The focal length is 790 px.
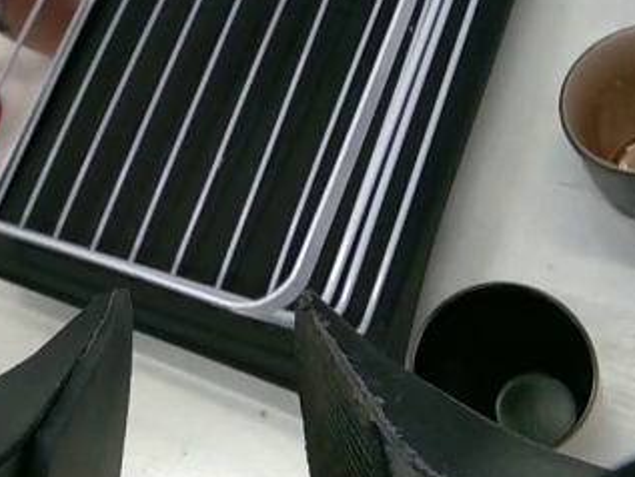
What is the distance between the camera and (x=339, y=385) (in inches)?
4.01

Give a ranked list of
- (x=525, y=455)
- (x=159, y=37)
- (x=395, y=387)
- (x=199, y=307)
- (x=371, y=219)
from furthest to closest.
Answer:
(x=159, y=37)
(x=199, y=307)
(x=371, y=219)
(x=395, y=387)
(x=525, y=455)

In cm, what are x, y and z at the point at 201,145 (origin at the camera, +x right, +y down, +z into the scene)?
(-6.7, -5.3, 44.6)

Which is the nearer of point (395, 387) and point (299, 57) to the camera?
point (395, 387)

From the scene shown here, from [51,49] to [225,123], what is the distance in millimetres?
223

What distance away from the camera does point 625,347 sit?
0.373 metres

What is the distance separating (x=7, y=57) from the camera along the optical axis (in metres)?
0.631

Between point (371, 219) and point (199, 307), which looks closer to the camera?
point (371, 219)

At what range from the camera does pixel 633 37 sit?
0.340 m

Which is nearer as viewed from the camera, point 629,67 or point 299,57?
point 629,67

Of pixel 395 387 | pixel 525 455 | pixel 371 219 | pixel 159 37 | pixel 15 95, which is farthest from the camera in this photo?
pixel 15 95

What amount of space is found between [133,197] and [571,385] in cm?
24.9

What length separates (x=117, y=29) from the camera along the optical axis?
502mm

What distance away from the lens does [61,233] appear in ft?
1.508

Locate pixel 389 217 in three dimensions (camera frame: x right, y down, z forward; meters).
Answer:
(0.034, -0.011, 0.396)

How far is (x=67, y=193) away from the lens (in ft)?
1.534

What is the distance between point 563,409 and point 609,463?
0.029 metres

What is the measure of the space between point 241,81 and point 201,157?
5.1cm

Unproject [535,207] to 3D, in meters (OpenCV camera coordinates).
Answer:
(0.108, -0.016, 0.411)

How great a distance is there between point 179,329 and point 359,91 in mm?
160

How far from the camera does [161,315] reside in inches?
16.90

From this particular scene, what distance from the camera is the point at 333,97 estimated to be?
427 mm

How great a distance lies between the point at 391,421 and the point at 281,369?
12.10 inches
